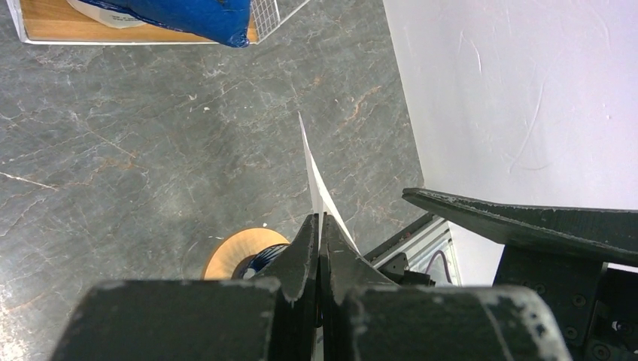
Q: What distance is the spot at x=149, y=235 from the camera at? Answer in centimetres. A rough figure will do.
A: The camera is 43 centimetres from the spot at x=149, y=235.
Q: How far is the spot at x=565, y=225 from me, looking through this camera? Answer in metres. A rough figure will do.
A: Maybe 0.13 metres.
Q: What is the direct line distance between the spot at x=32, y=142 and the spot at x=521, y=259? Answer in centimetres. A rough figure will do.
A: Around 48 centimetres.
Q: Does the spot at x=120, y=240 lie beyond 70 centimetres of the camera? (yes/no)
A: No
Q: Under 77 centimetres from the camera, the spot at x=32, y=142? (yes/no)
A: Yes
